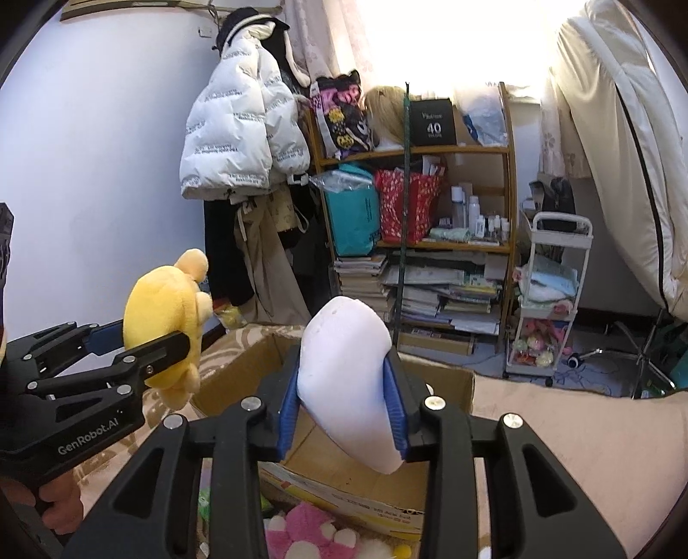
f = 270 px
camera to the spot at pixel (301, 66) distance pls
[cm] 87.3
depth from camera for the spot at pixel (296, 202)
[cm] 107.8
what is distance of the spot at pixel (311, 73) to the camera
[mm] 895
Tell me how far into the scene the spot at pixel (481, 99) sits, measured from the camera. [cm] 58.3
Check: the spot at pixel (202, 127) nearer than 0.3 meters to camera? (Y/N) N
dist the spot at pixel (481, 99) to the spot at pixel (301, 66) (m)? 0.785
